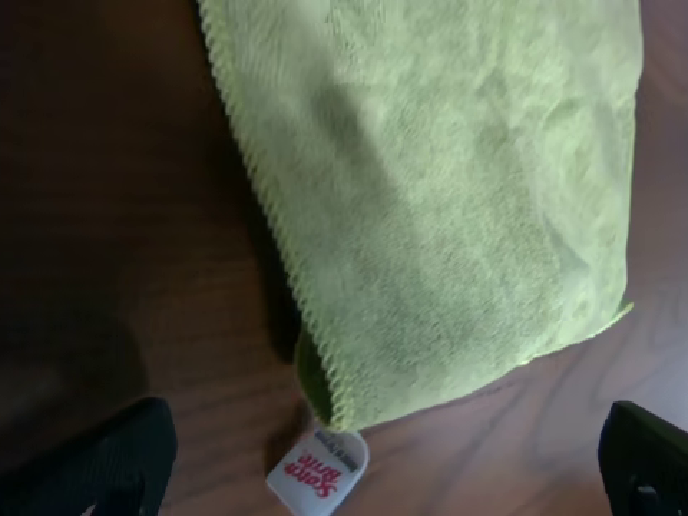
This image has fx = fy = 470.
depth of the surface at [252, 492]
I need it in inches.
5.2 in
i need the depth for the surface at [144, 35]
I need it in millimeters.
103 mm
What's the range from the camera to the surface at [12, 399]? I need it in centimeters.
9.3 cm
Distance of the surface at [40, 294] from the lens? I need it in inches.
3.7 in
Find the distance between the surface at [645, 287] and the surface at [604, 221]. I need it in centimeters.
18.6 cm
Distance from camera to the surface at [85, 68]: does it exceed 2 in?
yes
